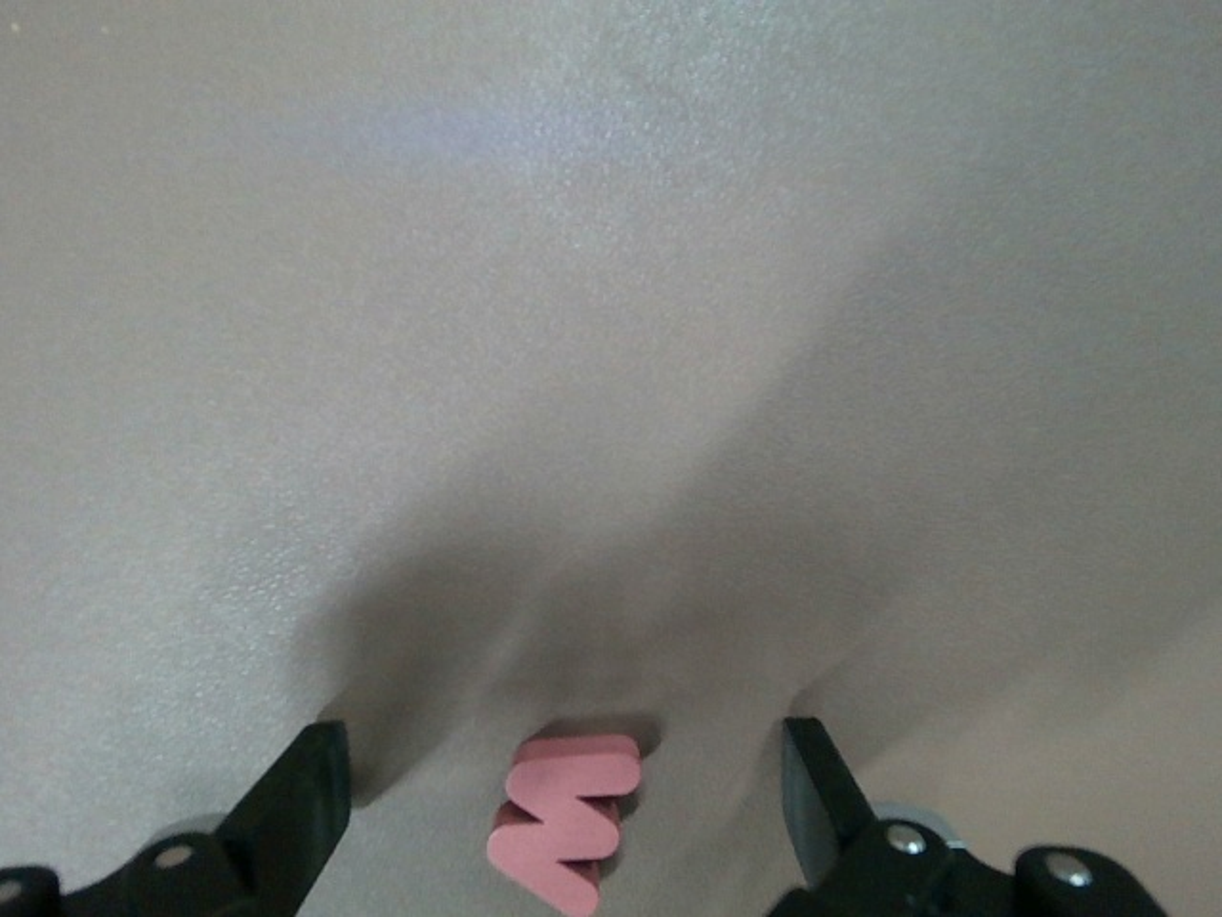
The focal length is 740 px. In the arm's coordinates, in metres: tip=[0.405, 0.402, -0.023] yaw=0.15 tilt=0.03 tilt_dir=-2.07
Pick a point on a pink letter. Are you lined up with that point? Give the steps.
Pink letter: at (568, 820)
Going straight down, the gripper lands at: (566, 730)
Offset right in the picture ≈ 0.002 m
Offset up in the picture ≈ -0.006 m
Picture right, in the arm's axes = (cos(yaw), sin(yaw)) = (cos(0.15), sin(0.15)) = (0.989, 0.149)
Picture up, in the arm's axes = (-sin(yaw), cos(yaw)) = (-0.149, 0.989)
Move = offset right * picture right + offset up * picture up = 0.002 * (0.989, 0.149) + (-0.006) * (-0.149, 0.989) = (0.003, -0.006) m
New position = tip + move = (0.405, 0.402) + (0.003, -0.006) = (0.408, 0.396) m
Distance to move = sqrt(0.003^2 + (-0.006)^2) = 0.007 m
Lined up (within 0.02 m)? 0.007 < 0.02, so yes
